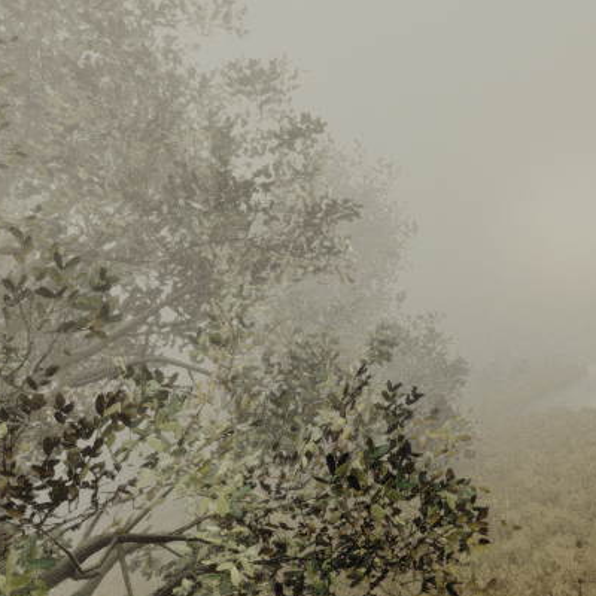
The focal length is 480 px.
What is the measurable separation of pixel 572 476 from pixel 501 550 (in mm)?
4646

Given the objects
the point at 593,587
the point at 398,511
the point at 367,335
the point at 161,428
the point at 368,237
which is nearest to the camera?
the point at 161,428

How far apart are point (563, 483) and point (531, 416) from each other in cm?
1209

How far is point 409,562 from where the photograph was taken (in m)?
6.05

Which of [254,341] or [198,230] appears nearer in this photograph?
[198,230]

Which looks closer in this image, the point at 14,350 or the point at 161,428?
the point at 161,428

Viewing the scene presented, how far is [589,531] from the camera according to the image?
986 cm

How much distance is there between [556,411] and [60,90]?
80.1 ft

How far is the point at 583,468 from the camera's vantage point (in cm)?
1366

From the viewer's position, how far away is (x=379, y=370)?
20.5 metres

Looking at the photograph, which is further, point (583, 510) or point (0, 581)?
point (583, 510)

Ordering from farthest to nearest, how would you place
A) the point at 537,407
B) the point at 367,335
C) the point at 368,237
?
the point at 537,407 > the point at 367,335 > the point at 368,237

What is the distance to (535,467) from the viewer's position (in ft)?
51.4

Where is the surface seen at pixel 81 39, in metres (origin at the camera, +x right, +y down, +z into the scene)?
(-3.28, -3.98, 7.66)

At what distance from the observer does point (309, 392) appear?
20.6ft

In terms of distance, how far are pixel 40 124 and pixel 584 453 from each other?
59.0 ft

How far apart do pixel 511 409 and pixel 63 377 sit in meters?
30.0

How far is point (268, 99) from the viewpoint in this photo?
1000 centimetres

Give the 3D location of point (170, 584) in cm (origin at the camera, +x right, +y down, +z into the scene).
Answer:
(-168, 387, 663)

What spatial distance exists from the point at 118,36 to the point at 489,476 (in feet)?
59.6

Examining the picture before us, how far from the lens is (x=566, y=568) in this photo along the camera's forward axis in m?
9.07

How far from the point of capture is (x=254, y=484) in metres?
5.54

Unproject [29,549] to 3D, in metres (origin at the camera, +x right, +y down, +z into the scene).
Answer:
(-1.36, 1.29, 2.59)
